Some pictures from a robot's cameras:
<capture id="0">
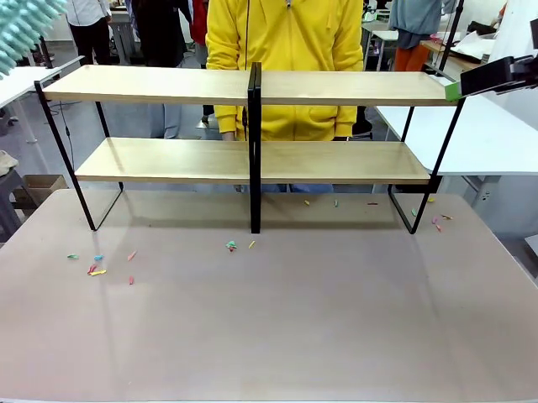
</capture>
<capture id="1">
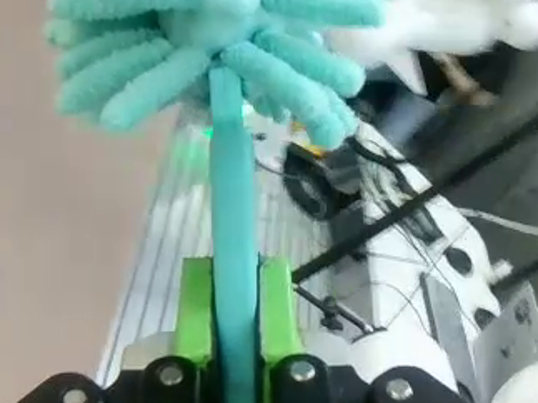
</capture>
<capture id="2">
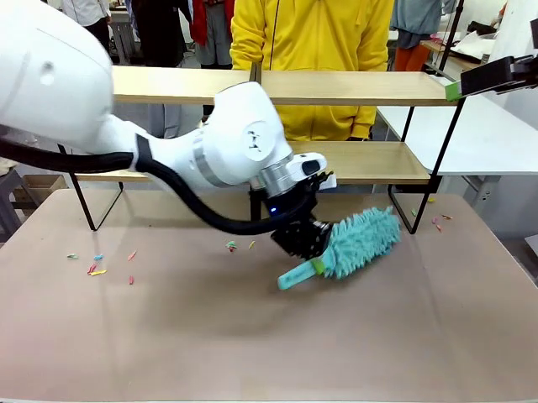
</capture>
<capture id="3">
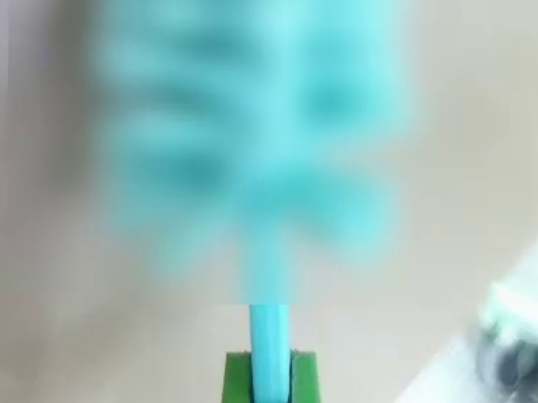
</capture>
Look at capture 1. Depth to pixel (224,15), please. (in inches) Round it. 4 inches
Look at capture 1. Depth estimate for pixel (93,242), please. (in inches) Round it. 24 inches
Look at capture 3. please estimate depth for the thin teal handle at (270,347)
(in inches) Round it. 5 inches
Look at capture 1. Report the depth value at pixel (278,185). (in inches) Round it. 48 inches
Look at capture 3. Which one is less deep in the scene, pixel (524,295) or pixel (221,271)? Pixel (221,271)
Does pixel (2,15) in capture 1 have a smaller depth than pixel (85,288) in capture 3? No
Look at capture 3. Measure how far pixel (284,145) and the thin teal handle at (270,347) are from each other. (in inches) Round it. 2 inches
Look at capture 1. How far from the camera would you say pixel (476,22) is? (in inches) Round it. 41 inches
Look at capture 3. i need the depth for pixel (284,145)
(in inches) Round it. 5 inches
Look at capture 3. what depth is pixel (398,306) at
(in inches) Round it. 12 inches
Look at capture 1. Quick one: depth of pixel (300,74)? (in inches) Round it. 5 inches
